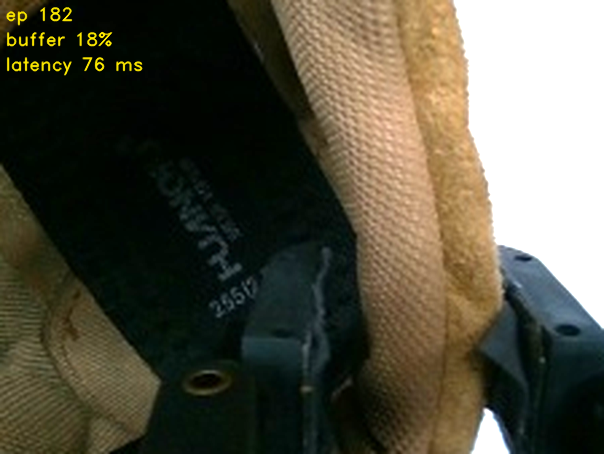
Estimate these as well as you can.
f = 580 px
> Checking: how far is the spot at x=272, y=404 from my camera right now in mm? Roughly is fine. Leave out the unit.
75
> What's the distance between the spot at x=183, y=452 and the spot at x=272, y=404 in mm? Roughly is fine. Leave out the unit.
17
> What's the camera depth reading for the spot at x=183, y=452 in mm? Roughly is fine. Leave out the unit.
60
